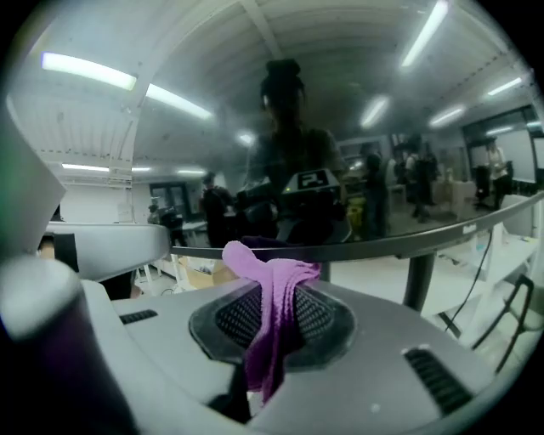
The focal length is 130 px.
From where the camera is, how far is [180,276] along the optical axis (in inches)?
32.68

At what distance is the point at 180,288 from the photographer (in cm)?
81.4

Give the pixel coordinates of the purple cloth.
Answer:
(274, 314)
